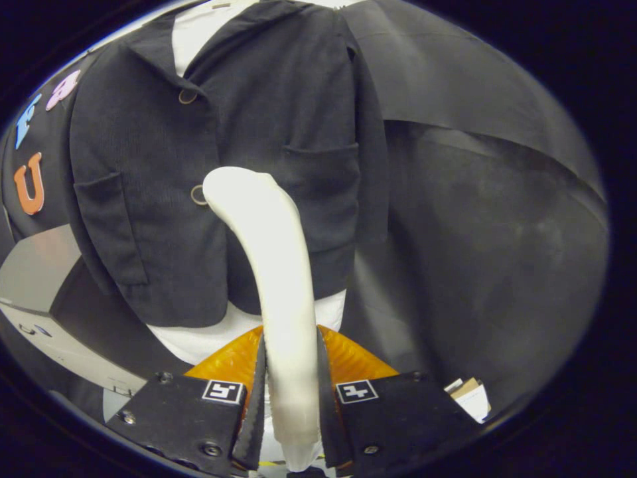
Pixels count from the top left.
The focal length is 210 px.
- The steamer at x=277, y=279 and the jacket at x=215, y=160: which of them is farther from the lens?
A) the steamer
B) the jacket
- B
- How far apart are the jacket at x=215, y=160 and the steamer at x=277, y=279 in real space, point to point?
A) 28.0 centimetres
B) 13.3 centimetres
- B
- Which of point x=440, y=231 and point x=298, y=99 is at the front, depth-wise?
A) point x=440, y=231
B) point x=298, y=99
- B
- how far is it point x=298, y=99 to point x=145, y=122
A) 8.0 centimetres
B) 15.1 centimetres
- B
